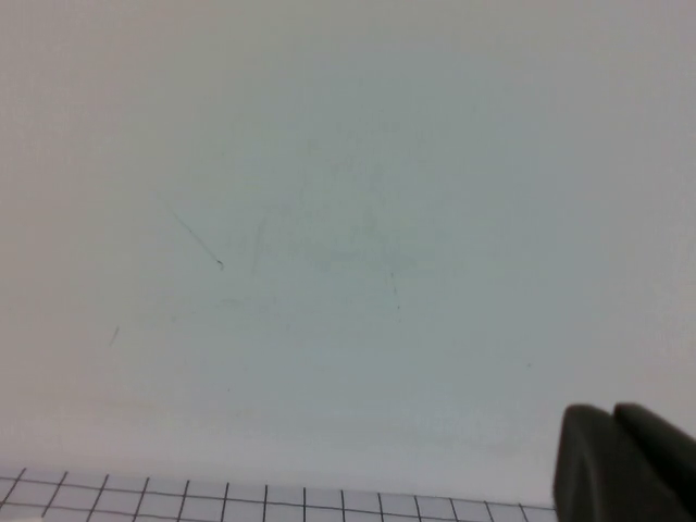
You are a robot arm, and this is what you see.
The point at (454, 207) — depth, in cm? Approximately 73.9 cm.
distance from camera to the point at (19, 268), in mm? It's 717 mm away.
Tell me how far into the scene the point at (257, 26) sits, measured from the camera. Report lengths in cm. Looks like 65.6 cm.
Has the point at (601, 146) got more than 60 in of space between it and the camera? no
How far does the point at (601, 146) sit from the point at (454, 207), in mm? I'd say 173 mm.
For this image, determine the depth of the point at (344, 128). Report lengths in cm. It's about 69.7 cm away.
